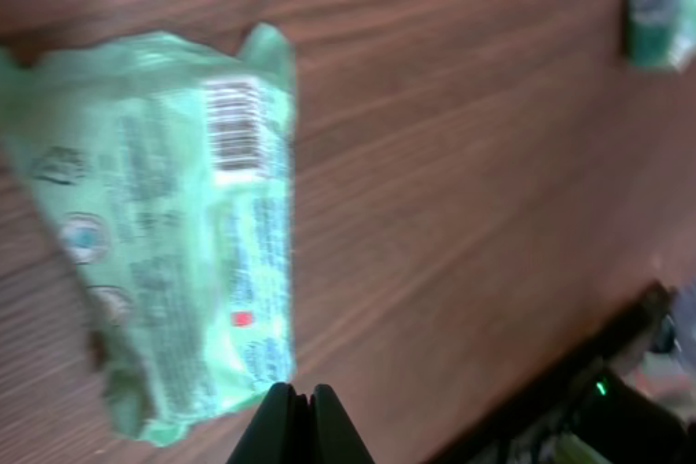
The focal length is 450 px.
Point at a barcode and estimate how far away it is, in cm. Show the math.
Location: (232, 91)
Edges: (231, 79), (238, 176)
Size in the image = √((238 - 231)² + (176 - 79)²) = 97 px
Real size ≈ 2.6 cm
Depth = focal length · real size / size in the image = 450 · 2.6 / 97 = 12.1 cm
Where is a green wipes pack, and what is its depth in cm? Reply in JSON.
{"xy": [140, 124], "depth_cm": 10.8}
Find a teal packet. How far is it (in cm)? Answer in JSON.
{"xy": [677, 26], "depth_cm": 20.9}
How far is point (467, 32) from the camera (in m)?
0.177
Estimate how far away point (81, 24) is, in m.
0.112
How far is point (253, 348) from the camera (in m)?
0.155
